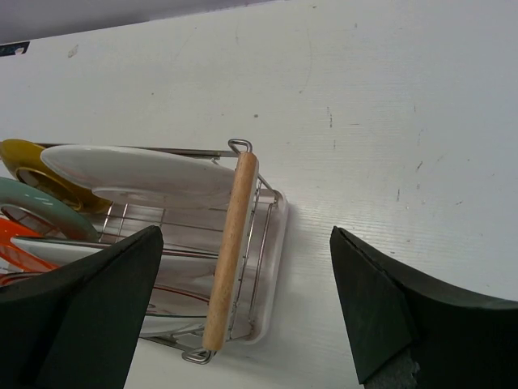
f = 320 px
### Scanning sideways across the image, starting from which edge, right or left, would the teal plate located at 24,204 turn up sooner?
left

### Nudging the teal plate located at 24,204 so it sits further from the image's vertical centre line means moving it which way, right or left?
left

